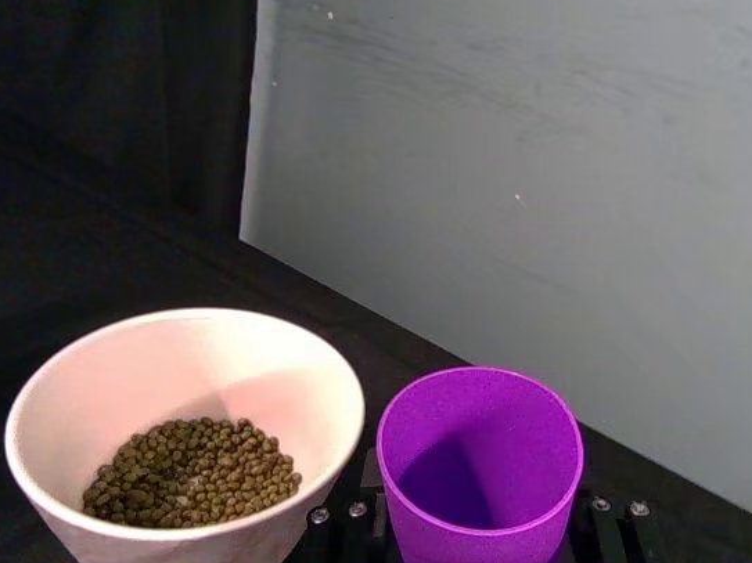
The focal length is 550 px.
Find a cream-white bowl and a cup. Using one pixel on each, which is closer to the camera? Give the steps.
Cream-white bowl: at (201, 349), depth ≈ 27.9 cm
Cup: at (478, 466), depth ≈ 16.7 cm
Compare the depths: 16.7 < 27.9
Closer to the camera: cup
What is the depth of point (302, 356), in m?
0.28
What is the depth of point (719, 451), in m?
0.66
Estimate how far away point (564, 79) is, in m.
0.61
